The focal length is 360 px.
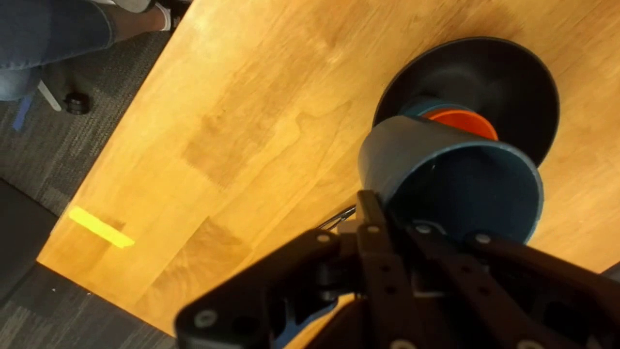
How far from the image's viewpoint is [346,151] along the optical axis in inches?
16.39

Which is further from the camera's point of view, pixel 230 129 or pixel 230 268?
pixel 230 268

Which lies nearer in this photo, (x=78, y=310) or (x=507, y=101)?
(x=507, y=101)

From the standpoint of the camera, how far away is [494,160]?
18.0 cm

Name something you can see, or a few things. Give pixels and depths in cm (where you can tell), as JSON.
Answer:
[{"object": "dark blue cup", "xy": [402, 150], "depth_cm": 16.9}, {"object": "orange cup", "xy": [462, 122]}]

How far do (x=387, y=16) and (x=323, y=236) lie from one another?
0.990ft

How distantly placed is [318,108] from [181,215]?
22.9cm

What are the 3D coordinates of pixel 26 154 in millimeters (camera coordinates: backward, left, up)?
(-1268, 1013, 78)

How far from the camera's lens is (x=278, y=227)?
465 mm

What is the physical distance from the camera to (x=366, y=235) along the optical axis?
123 mm

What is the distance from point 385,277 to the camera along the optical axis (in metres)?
0.093

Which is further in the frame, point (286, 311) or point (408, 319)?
point (286, 311)

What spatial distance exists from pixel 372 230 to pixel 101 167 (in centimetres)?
42.4

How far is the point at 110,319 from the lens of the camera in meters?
1.644

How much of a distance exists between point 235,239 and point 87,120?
1.009 metres

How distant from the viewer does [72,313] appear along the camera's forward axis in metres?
1.638

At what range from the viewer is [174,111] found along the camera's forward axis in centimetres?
40.5

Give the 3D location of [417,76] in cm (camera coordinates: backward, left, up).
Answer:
(-36.5, -10.9, 10.3)
